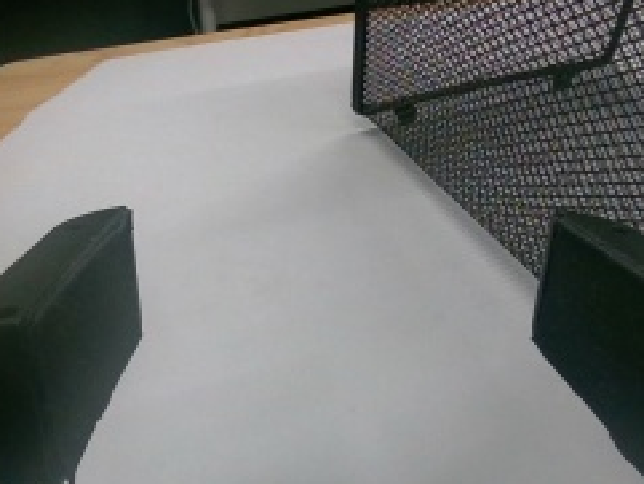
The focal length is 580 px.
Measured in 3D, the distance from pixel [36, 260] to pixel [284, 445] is 103 mm.
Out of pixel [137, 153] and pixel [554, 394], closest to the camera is pixel [554, 394].
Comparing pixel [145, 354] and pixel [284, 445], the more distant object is pixel [145, 354].
